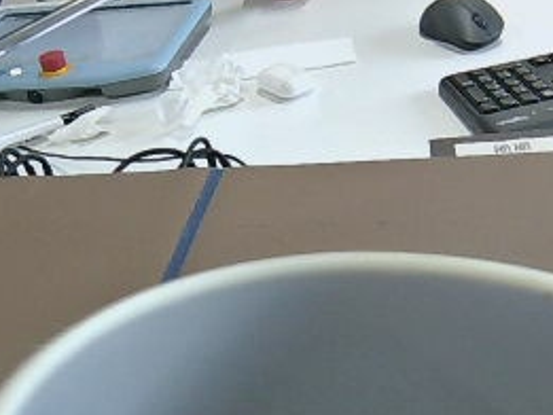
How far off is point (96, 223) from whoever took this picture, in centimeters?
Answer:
66.4 centimeters
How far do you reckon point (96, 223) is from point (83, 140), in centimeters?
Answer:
35.6 centimeters
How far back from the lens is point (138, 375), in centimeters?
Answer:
11.8 centimeters
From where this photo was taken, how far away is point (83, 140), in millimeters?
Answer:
1003 millimeters
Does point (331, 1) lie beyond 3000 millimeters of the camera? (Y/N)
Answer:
N
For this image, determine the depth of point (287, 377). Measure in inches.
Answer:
4.9 inches
